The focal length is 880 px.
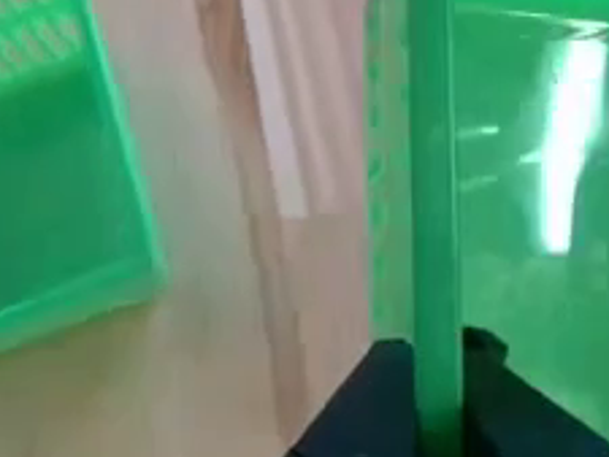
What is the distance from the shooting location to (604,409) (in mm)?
183

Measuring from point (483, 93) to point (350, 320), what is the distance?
103mm

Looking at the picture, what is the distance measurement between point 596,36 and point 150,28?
170mm

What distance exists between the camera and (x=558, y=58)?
0.184 metres

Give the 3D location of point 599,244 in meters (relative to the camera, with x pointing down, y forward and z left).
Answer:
(0.003, 0.184, -0.063)

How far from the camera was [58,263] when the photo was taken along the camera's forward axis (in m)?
0.286

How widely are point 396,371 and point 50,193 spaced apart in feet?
0.729

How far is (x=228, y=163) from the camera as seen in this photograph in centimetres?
28.7

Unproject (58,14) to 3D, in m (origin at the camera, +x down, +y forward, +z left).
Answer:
(-0.068, 0.281, 0.078)

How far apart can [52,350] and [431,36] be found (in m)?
0.214

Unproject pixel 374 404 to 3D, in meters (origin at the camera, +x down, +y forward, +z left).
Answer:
(0.017, 0.085, -0.007)

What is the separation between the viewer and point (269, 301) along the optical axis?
27.1 centimetres

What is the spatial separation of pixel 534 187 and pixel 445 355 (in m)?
0.101

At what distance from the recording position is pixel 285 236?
27.6cm

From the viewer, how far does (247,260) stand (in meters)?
0.276

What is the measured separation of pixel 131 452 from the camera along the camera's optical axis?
266mm

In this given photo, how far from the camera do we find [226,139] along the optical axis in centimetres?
28.9

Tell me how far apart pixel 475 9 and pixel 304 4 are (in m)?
0.126
